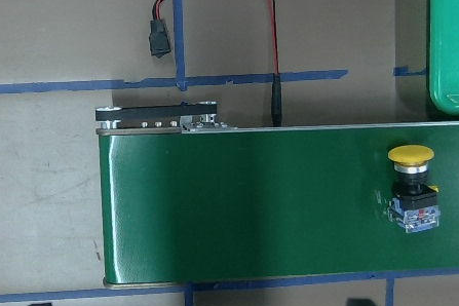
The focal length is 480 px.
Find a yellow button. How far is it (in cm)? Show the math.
Location: (406, 154)
Endpoints: (388, 155), (433, 155)
Size in the image = 433 - 388 = 45 px
True size ~ 4.2 cm
Depth = focal length * true size / size in the image = 480 * 4.2 / 45 = 44.8 cm
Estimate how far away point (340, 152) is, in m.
0.466
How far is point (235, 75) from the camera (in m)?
0.523
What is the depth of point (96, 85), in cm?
51.8
